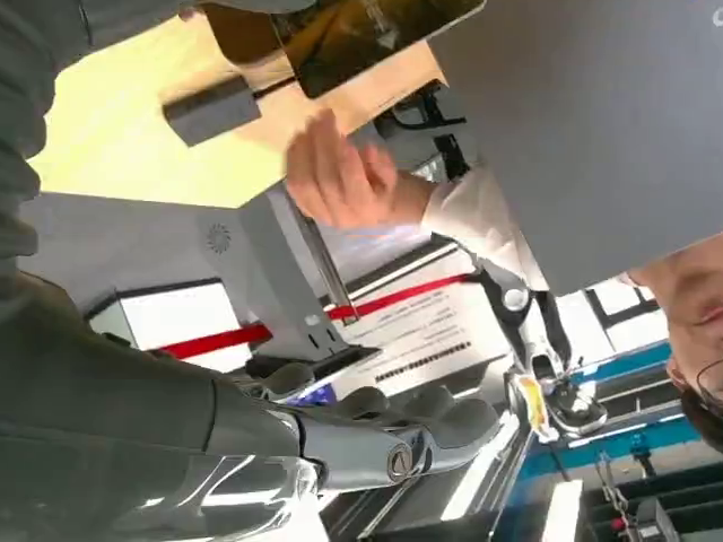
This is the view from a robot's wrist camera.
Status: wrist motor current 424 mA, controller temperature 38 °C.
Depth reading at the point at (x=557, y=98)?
0.32 metres
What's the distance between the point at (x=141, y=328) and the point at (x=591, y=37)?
3.39 metres
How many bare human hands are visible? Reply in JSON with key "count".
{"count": 1}
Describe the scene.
The view appears upside down, with dark and shiny robotic parts along the left side and a person in a light sleeve reaching in near a pale wooden surface. A large grey panel fills the upper right, and part of the person's face shows at the right edge. Behind are a red strip, a printed sign and an indoor area with bright lights.
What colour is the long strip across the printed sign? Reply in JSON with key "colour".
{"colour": "red"}
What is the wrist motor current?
424 mA
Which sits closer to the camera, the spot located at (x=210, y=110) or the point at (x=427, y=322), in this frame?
the spot located at (x=210, y=110)
